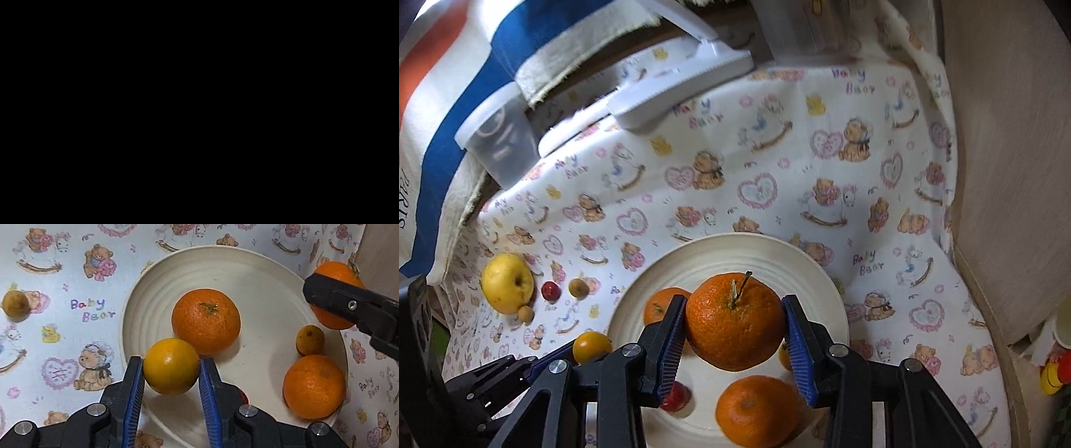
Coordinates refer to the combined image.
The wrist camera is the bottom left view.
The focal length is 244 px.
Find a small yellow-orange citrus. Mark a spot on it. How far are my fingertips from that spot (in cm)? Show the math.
Where the fingertips would meet: at (168, 364), depth: about 13.1 cm
Small yellow-orange citrus: at (171, 372), depth: about 10.8 cm
Ahead = object depth - fingertip depth = 10.8 - 13.1 = -2.3 cm
Right of the fingertips: about 0.2 cm
Down from the fingertips: about -0.2 cm
Distance = sqrt(ahead^2 + right^2 + down^2) = sqrt((-2.3)^2 + 0.2^2 + (-0.2)^2) = 2.3 cm
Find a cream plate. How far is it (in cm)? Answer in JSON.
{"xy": [250, 262], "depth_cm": 23.7}
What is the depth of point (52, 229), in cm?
18.3
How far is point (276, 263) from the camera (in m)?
0.23
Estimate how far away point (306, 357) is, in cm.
15.9
